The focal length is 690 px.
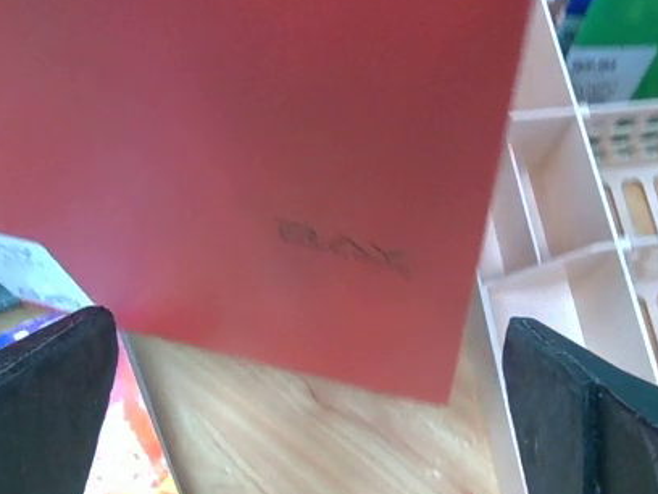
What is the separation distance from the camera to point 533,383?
0.409ft

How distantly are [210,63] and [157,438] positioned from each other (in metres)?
0.266

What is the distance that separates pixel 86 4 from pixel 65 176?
0.319 ft

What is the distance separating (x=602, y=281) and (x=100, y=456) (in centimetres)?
28.4

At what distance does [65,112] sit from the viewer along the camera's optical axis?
19.2cm

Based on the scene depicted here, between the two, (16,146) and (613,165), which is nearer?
(16,146)

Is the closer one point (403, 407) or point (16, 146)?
point (16, 146)

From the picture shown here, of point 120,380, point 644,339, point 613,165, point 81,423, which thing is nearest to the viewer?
point 81,423

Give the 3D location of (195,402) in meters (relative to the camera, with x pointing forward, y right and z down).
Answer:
(0.398, -0.076, 0.089)

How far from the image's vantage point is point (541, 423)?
4.68 inches

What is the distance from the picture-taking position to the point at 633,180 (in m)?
0.469

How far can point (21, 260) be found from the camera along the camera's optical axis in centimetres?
33.4

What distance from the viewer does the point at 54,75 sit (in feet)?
0.579

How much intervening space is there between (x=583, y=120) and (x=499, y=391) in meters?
0.157

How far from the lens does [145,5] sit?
142mm

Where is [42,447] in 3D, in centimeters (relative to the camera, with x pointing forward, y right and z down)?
(11.4, -4.7, 3.3)

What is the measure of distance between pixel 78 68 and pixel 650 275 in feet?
1.217

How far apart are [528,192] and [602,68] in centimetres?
8.3

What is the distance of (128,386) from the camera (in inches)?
14.76

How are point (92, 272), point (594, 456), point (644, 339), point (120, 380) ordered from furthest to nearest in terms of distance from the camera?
point (120, 380), point (644, 339), point (92, 272), point (594, 456)

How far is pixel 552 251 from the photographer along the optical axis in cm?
40.8

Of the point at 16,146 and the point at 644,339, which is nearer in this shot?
the point at 16,146

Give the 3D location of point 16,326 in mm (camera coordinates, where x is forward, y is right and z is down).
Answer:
(384, -173, 44)
